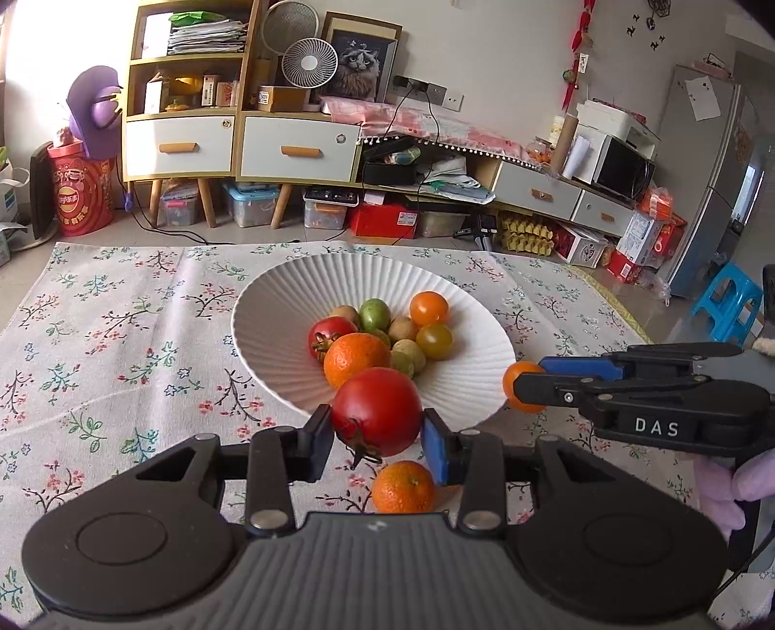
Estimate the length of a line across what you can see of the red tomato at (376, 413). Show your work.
Real size ≈ 3.6 cm
Edge pixels: (363, 369), (389, 456)
Size in pixels = √((389 − 363)² + (456 − 369)²) = 91 px
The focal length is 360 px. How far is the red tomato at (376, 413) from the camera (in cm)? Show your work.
Depth = focal length × real size ÷ size in pixels = 360 × 3.6 ÷ 91 = 14.2 cm
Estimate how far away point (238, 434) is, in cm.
21.5
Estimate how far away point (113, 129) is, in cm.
79.3
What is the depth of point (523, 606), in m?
0.038
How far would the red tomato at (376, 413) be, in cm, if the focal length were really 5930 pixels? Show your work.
Depth = focal length × real size ÷ size in pixels = 5930 × 3.6 ÷ 91 = 234.6 cm
